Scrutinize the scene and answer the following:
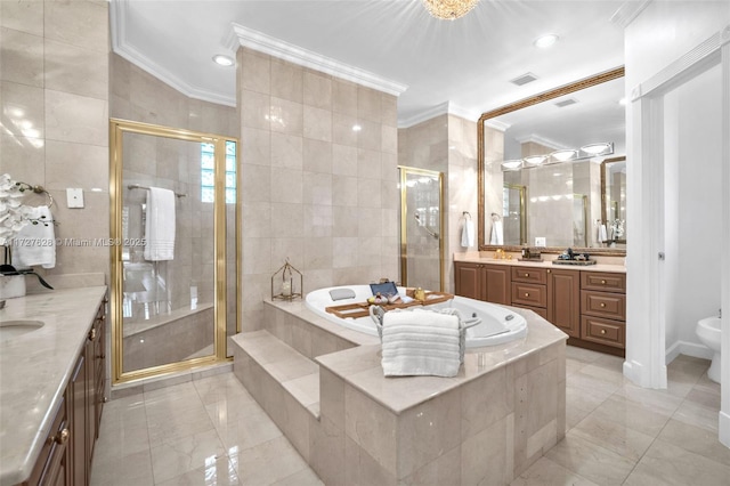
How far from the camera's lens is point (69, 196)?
83.4 inches

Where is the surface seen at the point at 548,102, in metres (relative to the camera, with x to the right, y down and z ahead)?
(2.04, -1.57, 3.82)

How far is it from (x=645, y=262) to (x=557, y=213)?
1.53 metres

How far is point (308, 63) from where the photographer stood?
3135 millimetres

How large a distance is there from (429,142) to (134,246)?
11.6 feet

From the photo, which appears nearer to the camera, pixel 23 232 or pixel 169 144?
pixel 23 232

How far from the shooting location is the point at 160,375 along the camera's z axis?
8.22 ft

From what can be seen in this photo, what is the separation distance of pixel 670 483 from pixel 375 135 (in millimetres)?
3283

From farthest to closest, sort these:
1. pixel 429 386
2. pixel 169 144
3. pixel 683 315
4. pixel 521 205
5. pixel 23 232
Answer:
1. pixel 521 205
2. pixel 683 315
3. pixel 169 144
4. pixel 23 232
5. pixel 429 386

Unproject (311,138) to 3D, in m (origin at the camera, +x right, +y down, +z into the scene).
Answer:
(-0.49, -0.97, 3.17)

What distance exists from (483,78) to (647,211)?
6.76 ft

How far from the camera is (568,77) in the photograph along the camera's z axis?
3.49 meters

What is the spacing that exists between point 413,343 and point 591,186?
10.5 ft

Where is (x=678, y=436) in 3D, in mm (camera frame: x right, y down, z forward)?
(1690, 1044, 1845)

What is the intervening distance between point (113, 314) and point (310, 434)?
1.71 metres

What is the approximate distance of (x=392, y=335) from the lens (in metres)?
1.39

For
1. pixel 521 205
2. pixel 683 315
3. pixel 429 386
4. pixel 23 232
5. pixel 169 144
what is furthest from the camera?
pixel 521 205

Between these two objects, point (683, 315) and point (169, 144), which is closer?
point (169, 144)

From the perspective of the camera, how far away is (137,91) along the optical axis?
3.02m

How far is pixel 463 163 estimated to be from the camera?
4.43 metres

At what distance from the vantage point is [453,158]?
433cm

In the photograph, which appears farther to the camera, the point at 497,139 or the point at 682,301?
the point at 497,139

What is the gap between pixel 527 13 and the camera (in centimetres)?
254
